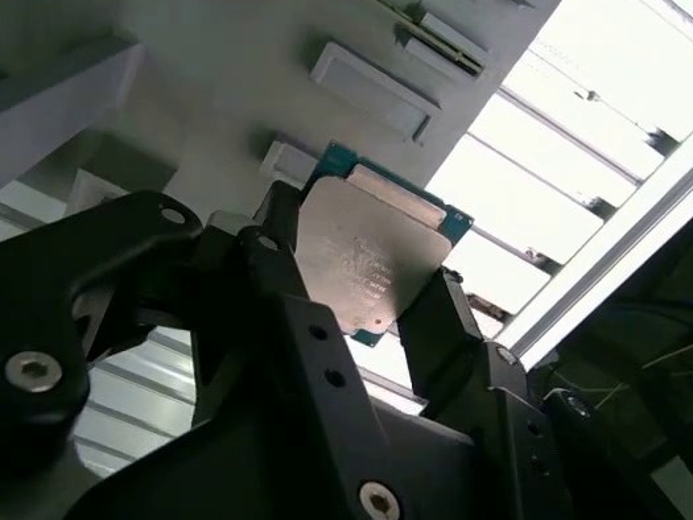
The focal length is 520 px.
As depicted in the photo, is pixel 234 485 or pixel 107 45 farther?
pixel 107 45

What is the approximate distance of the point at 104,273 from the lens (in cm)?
8.2

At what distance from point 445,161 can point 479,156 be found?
1.7cm

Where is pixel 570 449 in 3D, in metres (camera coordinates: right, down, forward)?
(0.044, 0.037, 0.102)

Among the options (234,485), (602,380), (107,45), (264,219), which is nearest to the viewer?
(234,485)

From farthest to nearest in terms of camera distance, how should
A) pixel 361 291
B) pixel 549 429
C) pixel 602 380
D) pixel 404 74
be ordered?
pixel 602 380, pixel 404 74, pixel 361 291, pixel 549 429

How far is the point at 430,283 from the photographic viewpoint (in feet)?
0.489

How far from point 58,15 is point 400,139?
0.509 feet

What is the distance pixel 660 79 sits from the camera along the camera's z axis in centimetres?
24.2

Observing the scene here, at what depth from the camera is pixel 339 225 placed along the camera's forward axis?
13.8 cm

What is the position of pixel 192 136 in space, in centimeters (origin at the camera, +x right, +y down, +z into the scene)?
(-7.2, -5.7, 24.2)

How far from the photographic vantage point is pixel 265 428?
7.4 cm

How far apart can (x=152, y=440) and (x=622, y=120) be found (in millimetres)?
347

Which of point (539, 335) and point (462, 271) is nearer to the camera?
point (462, 271)

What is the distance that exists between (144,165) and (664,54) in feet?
0.792

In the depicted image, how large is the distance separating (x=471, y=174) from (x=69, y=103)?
0.179 m

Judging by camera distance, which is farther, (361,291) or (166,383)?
(166,383)

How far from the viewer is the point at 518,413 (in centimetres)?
9.4

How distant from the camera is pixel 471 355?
12.2cm

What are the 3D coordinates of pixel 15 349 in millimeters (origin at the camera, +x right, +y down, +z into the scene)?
(-40, 11, 61)

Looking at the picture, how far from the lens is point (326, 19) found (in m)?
0.218

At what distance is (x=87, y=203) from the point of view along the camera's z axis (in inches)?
8.66

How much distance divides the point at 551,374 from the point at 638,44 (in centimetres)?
133.7
